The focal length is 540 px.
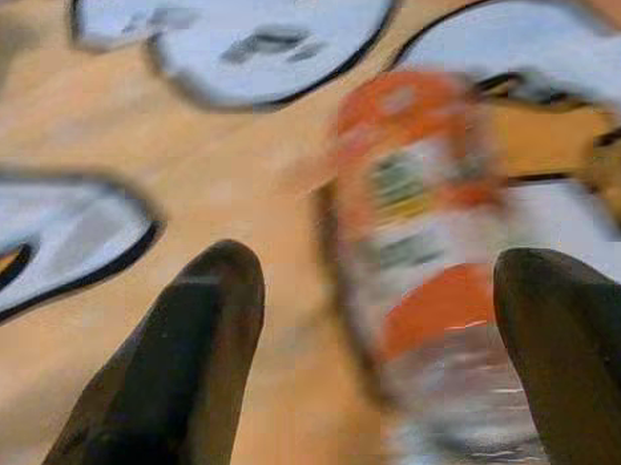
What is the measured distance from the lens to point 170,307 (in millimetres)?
75

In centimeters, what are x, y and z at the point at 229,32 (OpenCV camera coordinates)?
(-4.3, -10.7, 28.7)

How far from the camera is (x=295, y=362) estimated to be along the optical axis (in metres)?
0.163

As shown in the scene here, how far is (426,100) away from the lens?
0.205 m

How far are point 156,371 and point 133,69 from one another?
0.233 metres

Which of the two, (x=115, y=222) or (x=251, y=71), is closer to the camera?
(x=115, y=222)

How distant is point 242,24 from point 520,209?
0.182m

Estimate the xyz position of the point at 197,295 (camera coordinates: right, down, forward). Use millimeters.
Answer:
(-16, 9, 77)

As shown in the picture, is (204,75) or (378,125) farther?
(204,75)

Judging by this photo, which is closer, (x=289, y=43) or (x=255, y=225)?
(x=255, y=225)

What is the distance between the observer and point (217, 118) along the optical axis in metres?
0.237

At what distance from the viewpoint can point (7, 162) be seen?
0.221 m

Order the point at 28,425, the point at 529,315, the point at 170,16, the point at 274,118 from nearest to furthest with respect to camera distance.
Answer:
the point at 529,315
the point at 28,425
the point at 274,118
the point at 170,16

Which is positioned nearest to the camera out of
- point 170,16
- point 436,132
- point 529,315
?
point 529,315

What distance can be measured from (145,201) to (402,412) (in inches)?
4.73

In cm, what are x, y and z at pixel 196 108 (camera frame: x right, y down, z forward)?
(-5.1, -5.5, 24.2)

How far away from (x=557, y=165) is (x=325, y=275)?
0.111 metres

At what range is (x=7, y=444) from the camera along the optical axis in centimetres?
15.1

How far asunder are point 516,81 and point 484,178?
96 millimetres

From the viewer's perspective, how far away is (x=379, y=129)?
19.9cm

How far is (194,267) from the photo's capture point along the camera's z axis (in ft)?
0.288

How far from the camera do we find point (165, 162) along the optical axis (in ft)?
0.718
